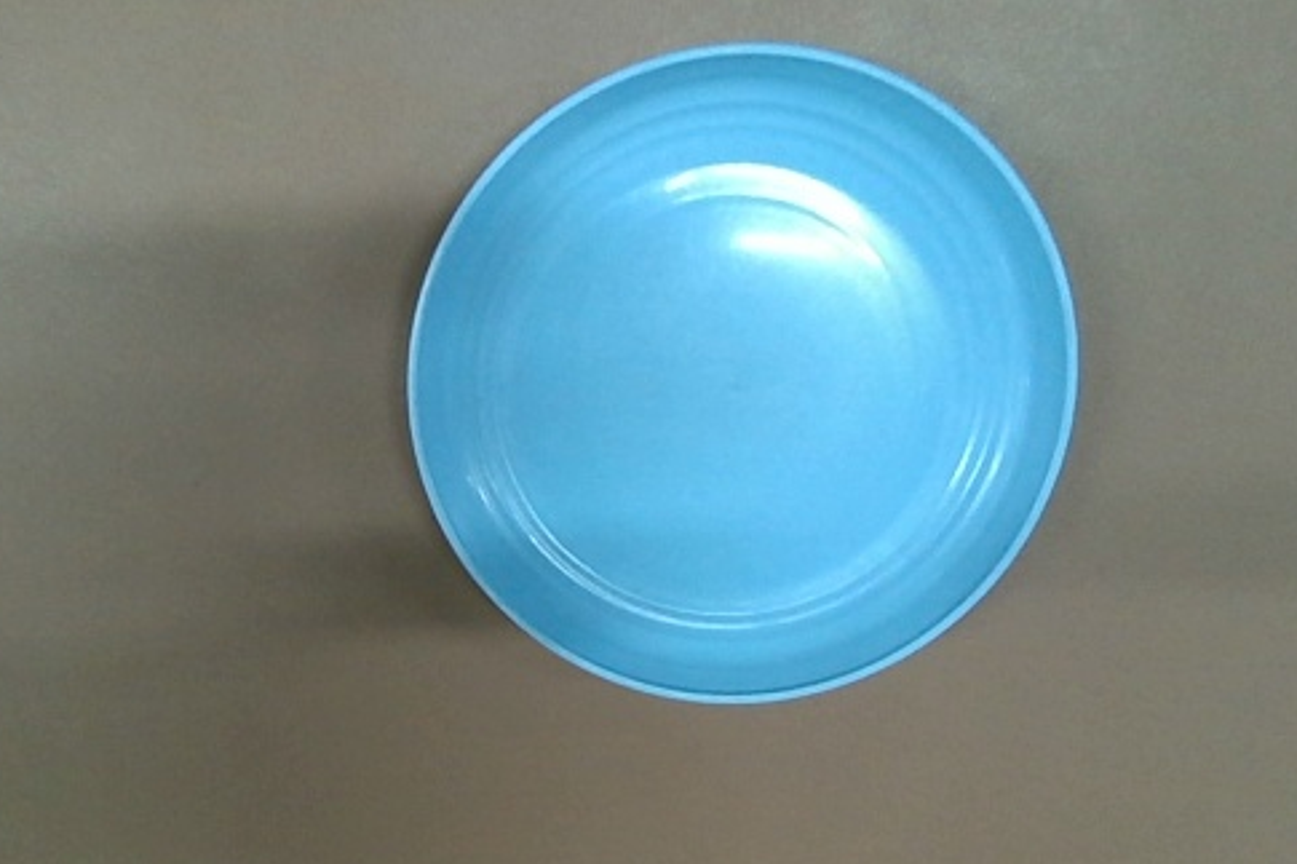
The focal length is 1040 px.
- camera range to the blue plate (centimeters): 32.3
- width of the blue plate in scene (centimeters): 19.5
